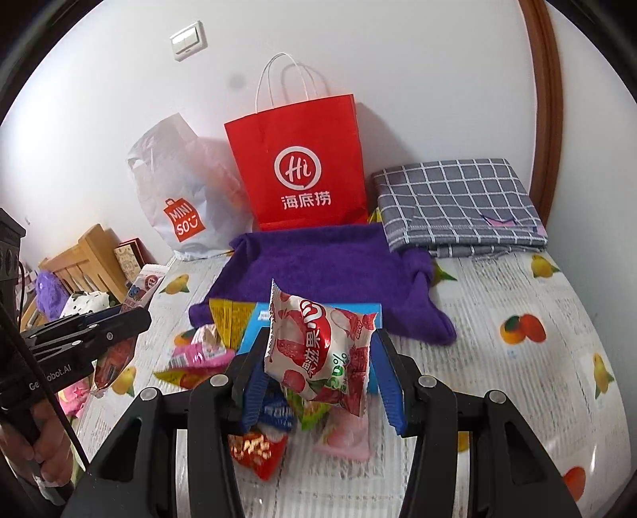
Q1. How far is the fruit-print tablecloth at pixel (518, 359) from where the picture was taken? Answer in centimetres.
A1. about 21.8 cm

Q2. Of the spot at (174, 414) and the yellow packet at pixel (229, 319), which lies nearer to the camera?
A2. the spot at (174, 414)

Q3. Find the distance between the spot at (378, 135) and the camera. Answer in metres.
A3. about 0.451 m

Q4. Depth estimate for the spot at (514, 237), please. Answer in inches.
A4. about 13.1 in

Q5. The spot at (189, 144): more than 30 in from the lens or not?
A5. no

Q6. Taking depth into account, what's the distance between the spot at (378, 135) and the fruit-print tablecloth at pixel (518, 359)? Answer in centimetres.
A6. about 47.5 cm

